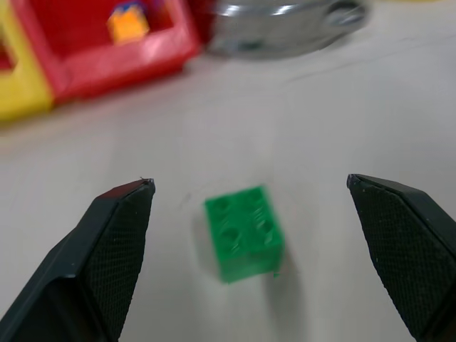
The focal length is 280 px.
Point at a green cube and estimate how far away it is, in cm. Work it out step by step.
Location: (244, 231)
Endpoints: (235, 192), (255, 274)
Size in the image = sqrt((255 - 235)^2 + (274 - 192)^2) = 84 px
True size ≈ 4.6 cm
Depth = focal length * true size / size in the image = 280 * 4.6 / 84 = 15.3 cm
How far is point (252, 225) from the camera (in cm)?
14.2
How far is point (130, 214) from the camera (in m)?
0.078
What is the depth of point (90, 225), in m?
0.065
